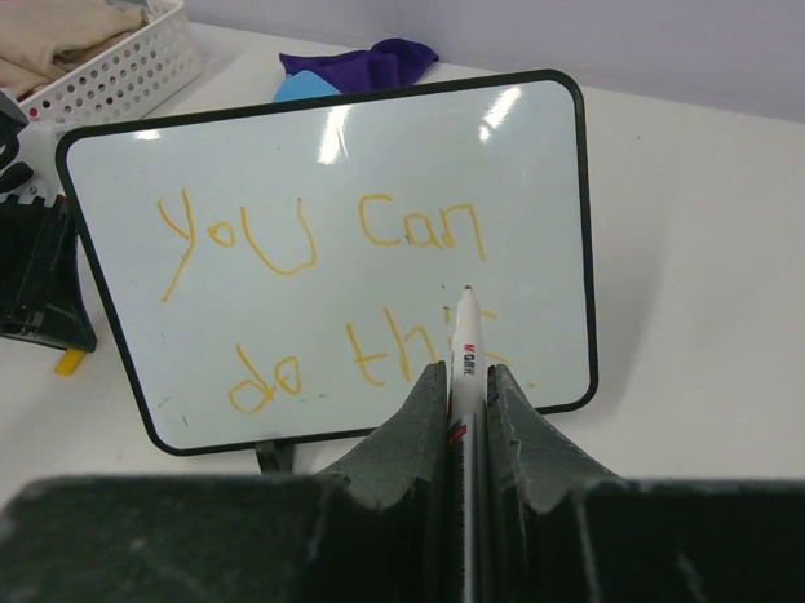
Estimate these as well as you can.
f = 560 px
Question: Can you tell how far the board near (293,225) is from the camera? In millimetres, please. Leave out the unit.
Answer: 327

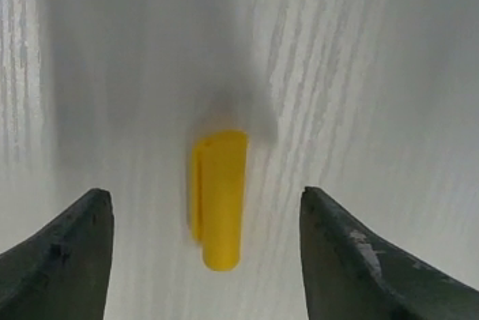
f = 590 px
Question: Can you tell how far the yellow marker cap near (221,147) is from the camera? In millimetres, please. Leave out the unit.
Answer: 157

